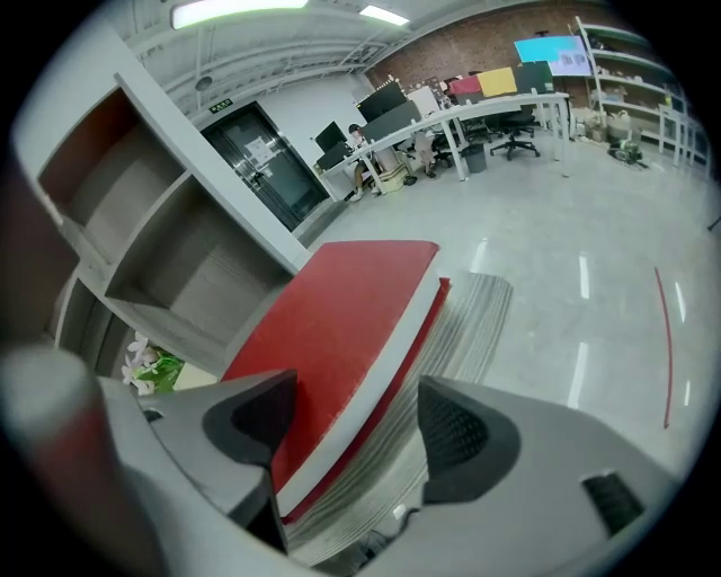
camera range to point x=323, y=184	276 cm.
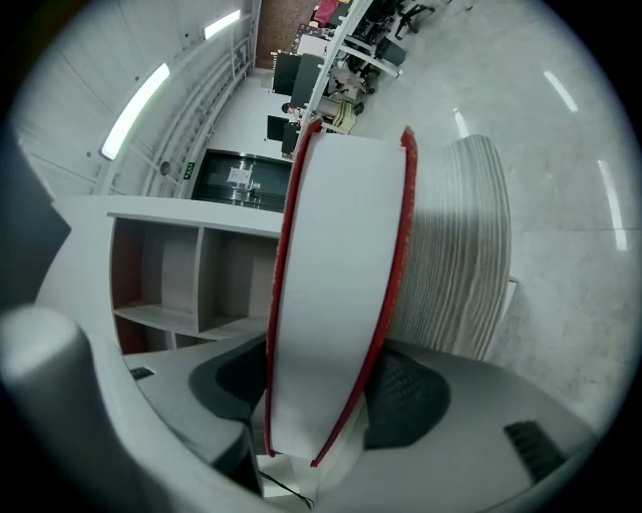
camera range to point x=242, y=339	7 cm.
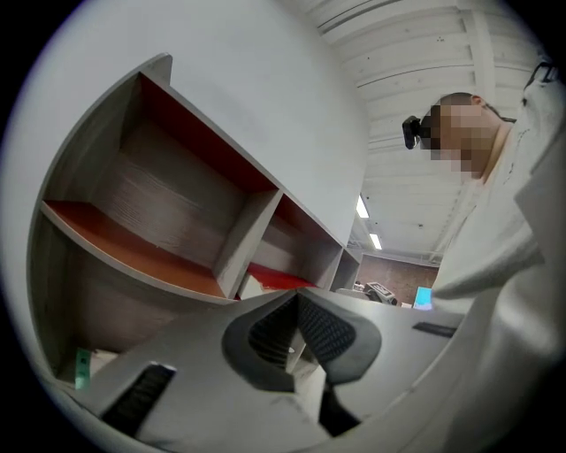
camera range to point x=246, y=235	23 cm.
